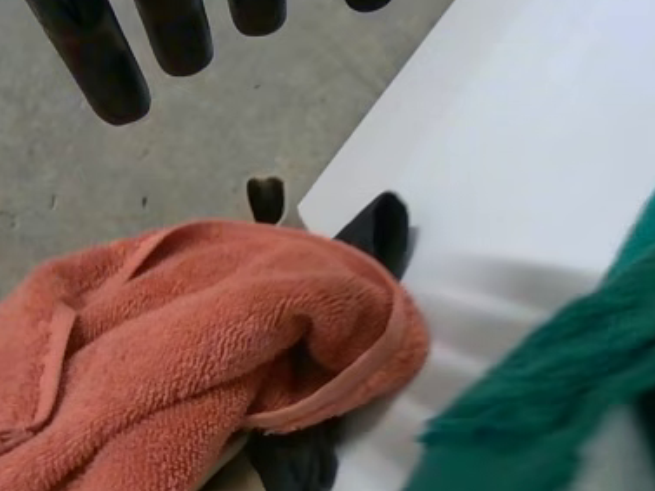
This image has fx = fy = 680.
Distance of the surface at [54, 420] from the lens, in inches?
The depth of the surface at [54, 420] is 9.5 in.
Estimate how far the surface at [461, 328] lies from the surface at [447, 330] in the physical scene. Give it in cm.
Straight-line distance, the surface at [447, 330] to the surface at [461, 328]: 0.8 cm.
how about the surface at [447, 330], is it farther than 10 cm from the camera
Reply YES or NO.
YES
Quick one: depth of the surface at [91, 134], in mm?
Along the camera's viewing axis, the surface at [91, 134] is 535 mm out.
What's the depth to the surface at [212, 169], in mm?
From where the picture was taken, the surface at [212, 169] is about 568 mm away.
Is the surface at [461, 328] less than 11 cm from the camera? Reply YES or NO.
NO
